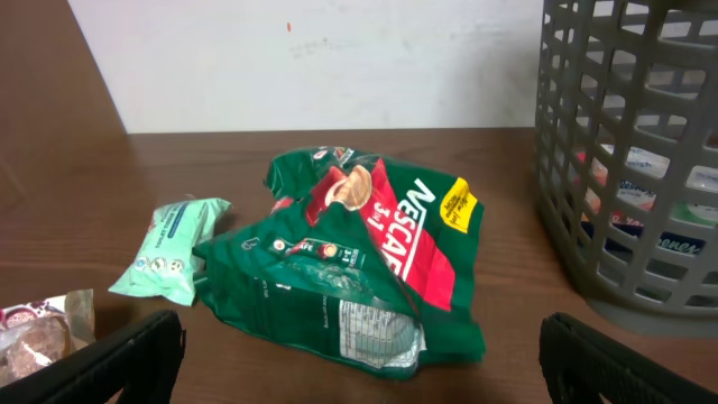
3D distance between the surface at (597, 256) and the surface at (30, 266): 541 millimetres
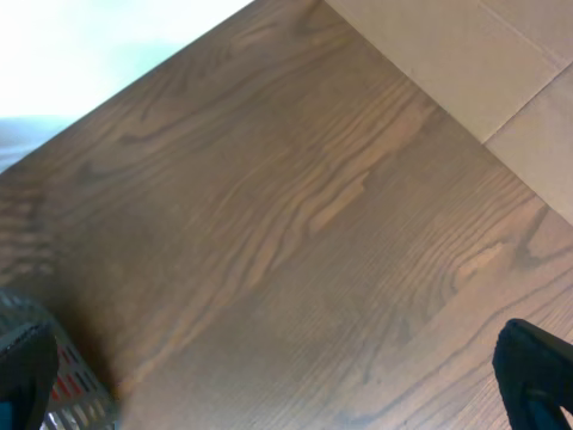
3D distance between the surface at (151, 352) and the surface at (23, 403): 429 millimetres
